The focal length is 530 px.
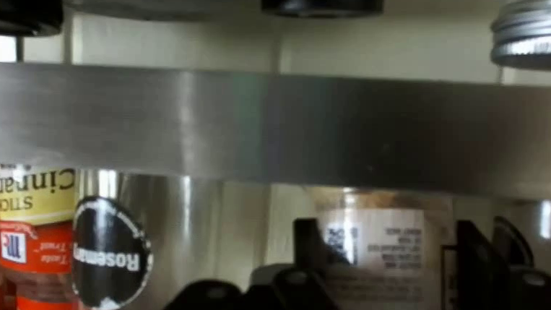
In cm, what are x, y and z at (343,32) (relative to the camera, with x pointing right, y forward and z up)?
(2.6, 20.2, 4.6)

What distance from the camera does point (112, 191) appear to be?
13.9cm

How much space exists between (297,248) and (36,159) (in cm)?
7.0

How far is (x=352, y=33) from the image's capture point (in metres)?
0.202

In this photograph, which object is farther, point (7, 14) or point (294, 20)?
point (294, 20)

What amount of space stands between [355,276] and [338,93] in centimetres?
4.9

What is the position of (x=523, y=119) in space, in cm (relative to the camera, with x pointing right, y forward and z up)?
(5.3, 11.3, 0.7)

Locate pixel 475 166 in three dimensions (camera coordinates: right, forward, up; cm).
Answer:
(4.4, 11.5, -0.3)

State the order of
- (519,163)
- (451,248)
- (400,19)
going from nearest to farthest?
(519,163) < (451,248) < (400,19)

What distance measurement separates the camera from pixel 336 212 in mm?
139

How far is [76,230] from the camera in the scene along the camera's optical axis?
147 millimetres

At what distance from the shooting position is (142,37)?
0.209m

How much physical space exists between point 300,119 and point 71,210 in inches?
3.46

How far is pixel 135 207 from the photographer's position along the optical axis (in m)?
0.139

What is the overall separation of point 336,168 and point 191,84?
3.8cm

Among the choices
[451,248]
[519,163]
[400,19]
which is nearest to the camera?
[519,163]

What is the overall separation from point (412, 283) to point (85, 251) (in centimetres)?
8.8

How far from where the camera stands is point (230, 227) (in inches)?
8.24

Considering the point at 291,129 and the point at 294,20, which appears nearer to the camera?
the point at 291,129

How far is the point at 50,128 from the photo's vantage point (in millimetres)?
126

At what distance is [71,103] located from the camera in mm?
125

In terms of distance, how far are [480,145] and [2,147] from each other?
0.362 feet

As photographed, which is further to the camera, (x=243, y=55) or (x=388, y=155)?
(x=243, y=55)
